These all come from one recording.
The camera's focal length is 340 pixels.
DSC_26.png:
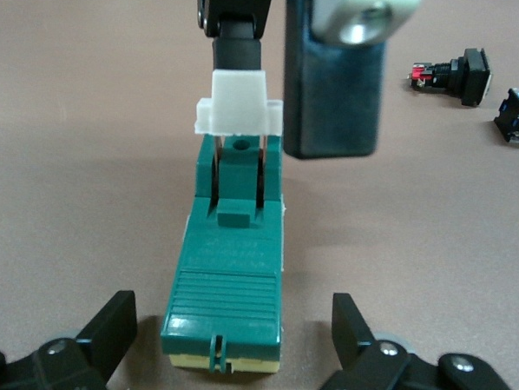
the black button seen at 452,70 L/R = Right.
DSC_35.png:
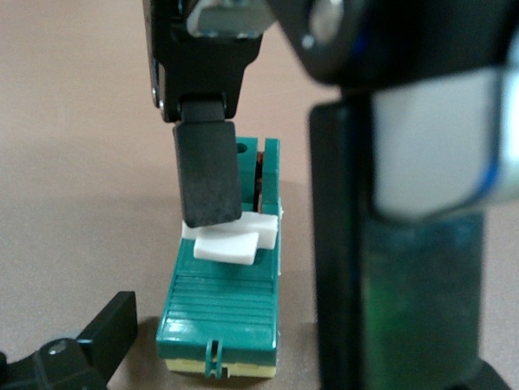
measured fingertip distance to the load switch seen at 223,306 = 1.6 inches.
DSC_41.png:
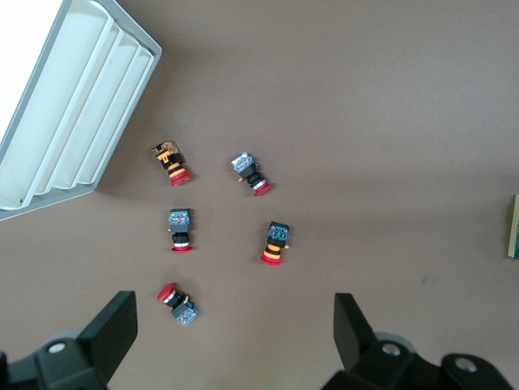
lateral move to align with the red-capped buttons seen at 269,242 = 1.3 inches right.
